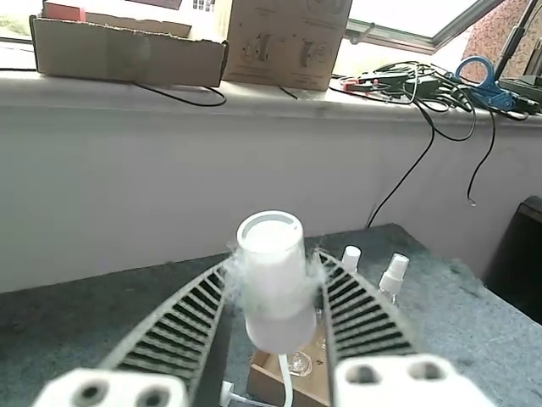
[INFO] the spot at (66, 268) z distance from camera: 509 millimeters
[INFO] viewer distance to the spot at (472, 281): 688 millimeters
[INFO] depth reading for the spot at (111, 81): 407 millimeters
